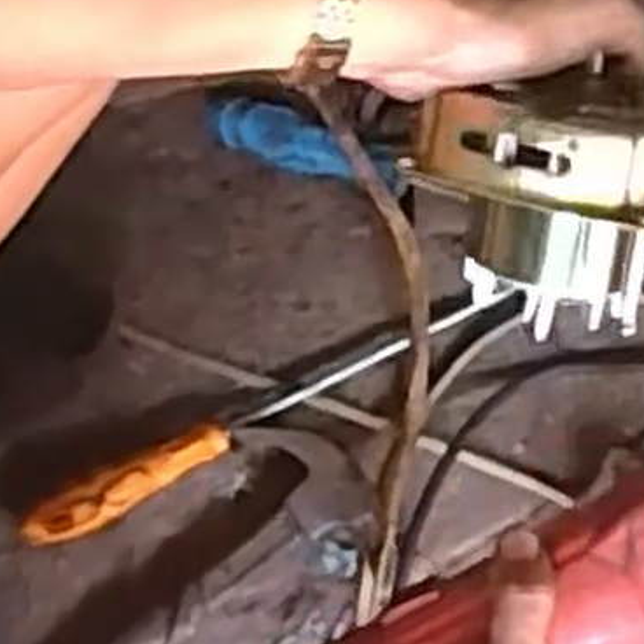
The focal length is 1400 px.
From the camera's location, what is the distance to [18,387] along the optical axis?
27.78 inches

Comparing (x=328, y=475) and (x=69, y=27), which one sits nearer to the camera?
(x=69, y=27)

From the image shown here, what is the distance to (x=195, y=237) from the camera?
758mm

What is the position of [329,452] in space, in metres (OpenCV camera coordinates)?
(0.004, 0.065, 0.719)

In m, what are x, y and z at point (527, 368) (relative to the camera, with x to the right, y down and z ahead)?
(0.108, 0.024, 0.738)

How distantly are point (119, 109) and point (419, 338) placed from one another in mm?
214

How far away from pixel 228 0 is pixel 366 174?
32.6 centimetres

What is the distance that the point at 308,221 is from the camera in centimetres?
76.4

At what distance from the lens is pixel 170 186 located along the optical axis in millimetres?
769

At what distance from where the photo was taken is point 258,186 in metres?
0.772

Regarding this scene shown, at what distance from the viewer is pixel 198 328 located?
748 millimetres

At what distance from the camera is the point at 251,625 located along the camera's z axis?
725mm

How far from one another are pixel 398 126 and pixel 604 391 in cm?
17.9

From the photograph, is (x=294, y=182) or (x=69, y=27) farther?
(x=294, y=182)

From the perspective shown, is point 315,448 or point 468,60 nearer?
point 468,60

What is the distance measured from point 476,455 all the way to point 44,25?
40.3 cm

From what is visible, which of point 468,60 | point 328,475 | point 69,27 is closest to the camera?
point 69,27

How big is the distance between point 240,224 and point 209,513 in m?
0.154

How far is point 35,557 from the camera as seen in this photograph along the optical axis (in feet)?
2.422

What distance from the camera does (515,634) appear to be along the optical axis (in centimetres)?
46.5

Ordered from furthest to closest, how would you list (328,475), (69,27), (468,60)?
1. (328,475)
2. (468,60)
3. (69,27)

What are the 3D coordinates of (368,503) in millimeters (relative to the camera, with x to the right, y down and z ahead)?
(23, 90, 711)

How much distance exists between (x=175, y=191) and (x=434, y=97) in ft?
1.052
